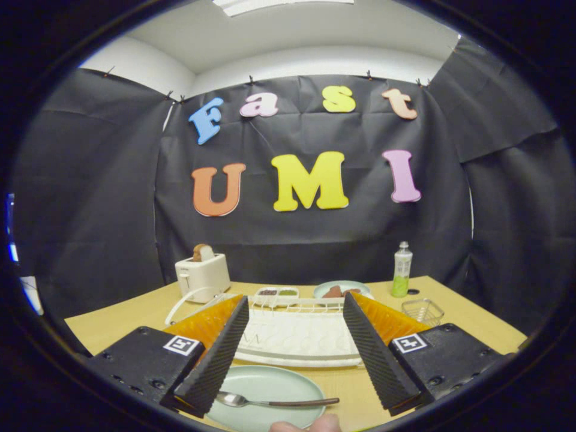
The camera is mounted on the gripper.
nearer item, the surface at column 402, row 253 vs the dish rack at column 297, row 335: the dish rack at column 297, row 335
nearer item, the surface at column 229, row 83 vs the surface at column 433, row 102: the surface at column 433, row 102
camera range to the surface at column 411, row 109: 82.9 centimetres
